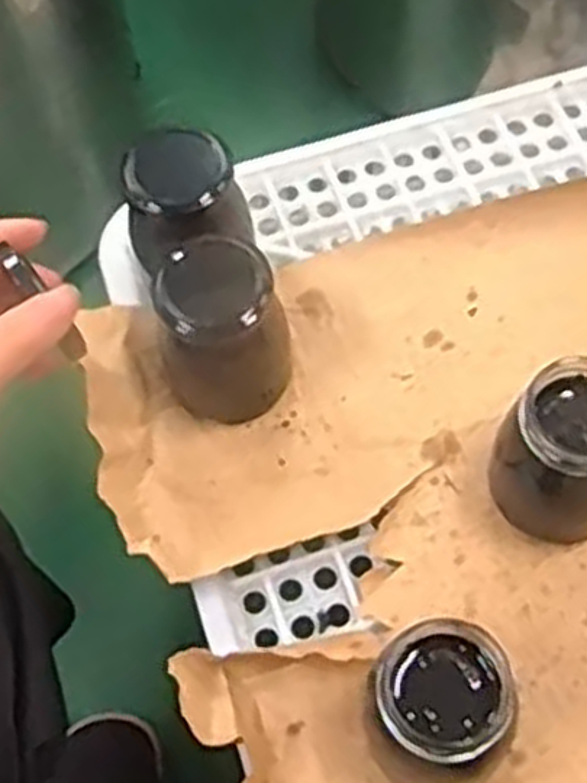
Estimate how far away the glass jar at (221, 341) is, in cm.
56.0
